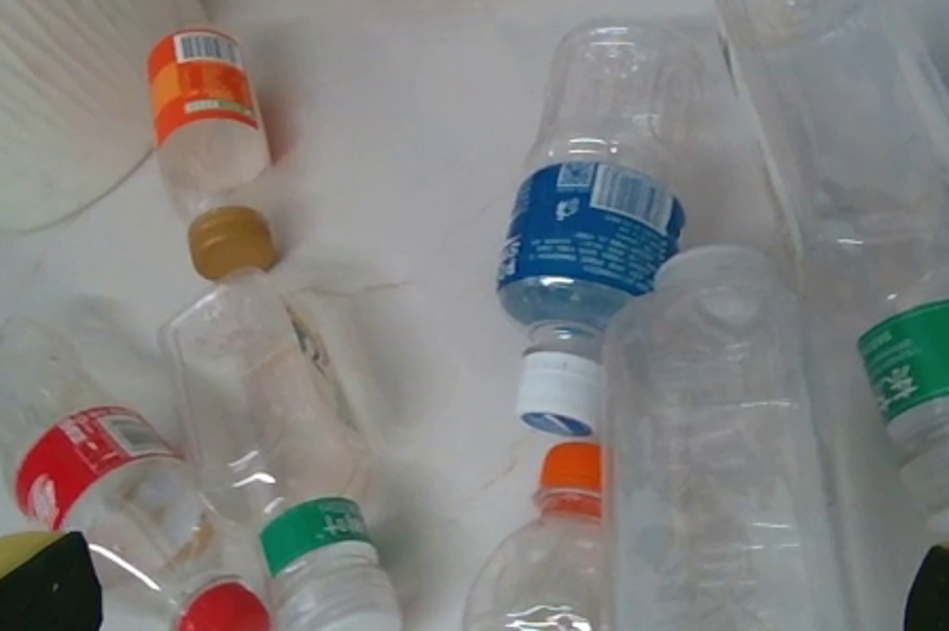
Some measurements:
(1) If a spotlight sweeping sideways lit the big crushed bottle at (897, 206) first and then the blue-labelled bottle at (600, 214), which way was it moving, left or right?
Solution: left
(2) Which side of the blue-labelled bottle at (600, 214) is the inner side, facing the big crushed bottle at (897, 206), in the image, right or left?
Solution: right
